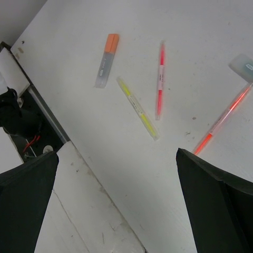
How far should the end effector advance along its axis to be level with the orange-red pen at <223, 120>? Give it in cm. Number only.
13.6
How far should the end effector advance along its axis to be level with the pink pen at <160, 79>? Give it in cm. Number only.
23.1
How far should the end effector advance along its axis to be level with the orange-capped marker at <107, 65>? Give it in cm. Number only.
30.0
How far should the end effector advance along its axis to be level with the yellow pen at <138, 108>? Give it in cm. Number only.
19.8
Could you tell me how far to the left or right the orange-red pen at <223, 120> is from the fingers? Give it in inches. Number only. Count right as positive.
+6.4
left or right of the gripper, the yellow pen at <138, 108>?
right
